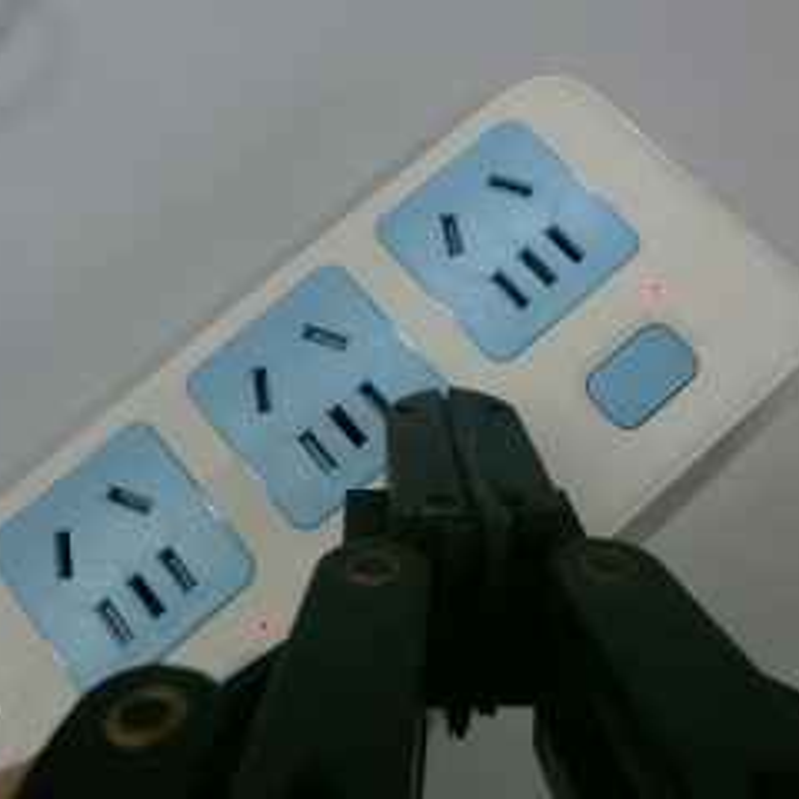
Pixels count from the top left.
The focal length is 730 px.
Prompt: width of the blue button less than 2.7 cm? Return a boolean.
Response: True

Prompt: For the blue button seen at (x=647, y=371) to reach the location of the power strip seen at (x=540, y=274), what distances along the camera's left/right, up/down and forward/back are needed? In centimeters, please. Use signs: + is right and up and forward.
Response: [-1.7, +1.7, +0.5]

